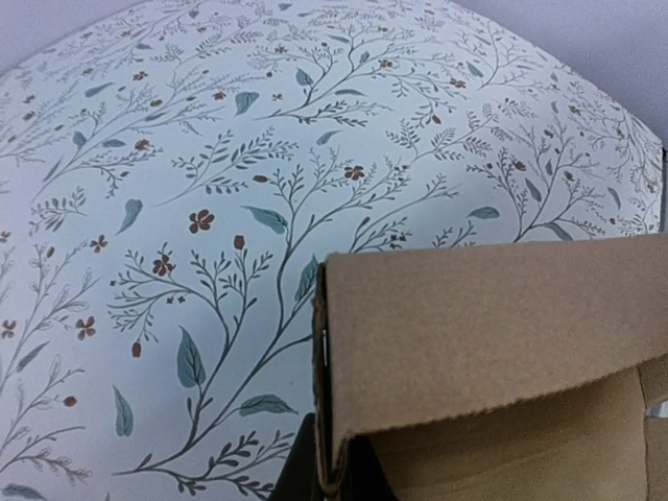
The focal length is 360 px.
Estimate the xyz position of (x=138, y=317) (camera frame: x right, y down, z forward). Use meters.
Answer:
(-0.103, 0.039, 0.169)

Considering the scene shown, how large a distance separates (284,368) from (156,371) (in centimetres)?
6.5

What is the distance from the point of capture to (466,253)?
0.084 meters

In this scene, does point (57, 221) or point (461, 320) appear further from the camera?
point (57, 221)

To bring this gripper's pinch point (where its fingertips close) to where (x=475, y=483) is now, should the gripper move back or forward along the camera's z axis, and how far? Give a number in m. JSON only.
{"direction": "forward", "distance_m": 0.032}

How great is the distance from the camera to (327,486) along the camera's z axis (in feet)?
0.199

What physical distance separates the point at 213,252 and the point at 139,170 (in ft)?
0.303

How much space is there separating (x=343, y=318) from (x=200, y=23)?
16.87 inches

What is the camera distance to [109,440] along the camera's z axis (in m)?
0.133

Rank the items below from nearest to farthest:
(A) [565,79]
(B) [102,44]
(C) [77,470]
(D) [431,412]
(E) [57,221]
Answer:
(D) [431,412] < (C) [77,470] < (E) [57,221] < (B) [102,44] < (A) [565,79]

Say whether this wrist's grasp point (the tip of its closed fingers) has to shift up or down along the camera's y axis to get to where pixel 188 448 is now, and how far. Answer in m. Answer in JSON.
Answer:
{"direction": "down", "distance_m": 0.042}

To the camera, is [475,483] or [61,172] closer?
[475,483]

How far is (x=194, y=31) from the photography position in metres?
0.339

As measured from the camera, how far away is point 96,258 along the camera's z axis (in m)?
0.183

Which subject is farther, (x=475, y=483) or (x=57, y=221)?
(x=57, y=221)

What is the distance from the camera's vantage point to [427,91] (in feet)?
0.992

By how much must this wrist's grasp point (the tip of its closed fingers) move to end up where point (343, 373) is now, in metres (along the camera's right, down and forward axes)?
(0.002, -0.031, -0.036)

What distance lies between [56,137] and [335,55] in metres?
0.274

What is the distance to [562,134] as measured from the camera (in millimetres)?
300

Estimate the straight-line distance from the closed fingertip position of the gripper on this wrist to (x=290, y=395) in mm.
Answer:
70

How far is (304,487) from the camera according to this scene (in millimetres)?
60

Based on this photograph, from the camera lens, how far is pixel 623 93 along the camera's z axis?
388 mm

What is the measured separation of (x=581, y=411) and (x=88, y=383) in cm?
25.5

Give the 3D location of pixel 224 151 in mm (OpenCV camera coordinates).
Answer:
(-74, -66, 237)

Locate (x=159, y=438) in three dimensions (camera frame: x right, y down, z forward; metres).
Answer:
(-0.081, 0.092, 0.138)

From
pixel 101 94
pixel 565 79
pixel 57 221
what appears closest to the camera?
pixel 57 221

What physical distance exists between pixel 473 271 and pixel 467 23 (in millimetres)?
507
